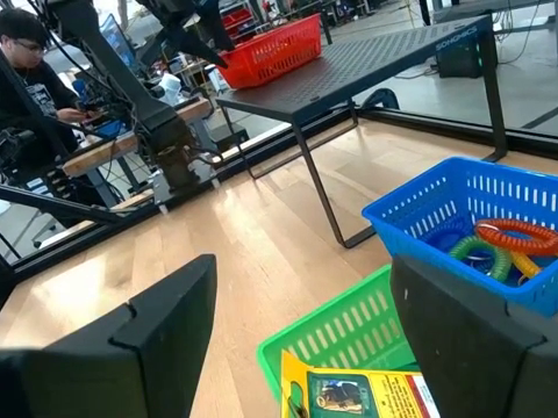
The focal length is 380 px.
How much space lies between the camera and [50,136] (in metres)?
1.835

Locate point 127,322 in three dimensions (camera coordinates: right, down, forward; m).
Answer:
(-0.026, 0.020, 0.065)

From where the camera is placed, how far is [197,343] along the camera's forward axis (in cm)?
8.7

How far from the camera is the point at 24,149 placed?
180.8 centimetres

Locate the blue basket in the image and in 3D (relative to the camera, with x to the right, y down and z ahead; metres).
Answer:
(507, 237), at (0.170, 0.021, 0.282)

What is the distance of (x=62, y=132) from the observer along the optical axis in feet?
6.243

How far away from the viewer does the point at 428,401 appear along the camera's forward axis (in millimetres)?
190

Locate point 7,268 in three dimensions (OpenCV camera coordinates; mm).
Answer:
(-481, 106, 656)

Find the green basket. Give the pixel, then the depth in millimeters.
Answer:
(350, 337), 257 millimeters

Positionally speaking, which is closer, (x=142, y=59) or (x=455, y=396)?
(x=455, y=396)

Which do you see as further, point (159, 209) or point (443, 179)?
point (159, 209)

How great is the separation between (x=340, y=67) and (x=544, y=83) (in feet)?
9.367

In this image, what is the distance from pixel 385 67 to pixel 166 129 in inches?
16.95

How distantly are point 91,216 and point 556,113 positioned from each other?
2.529m

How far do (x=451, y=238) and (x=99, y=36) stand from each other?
64.3 centimetres

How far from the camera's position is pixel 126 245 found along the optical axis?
632mm

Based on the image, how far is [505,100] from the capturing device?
258.1cm

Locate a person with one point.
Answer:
[5,87]

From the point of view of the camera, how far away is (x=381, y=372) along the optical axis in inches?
8.15

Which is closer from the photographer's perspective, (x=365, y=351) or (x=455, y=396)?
(x=455, y=396)
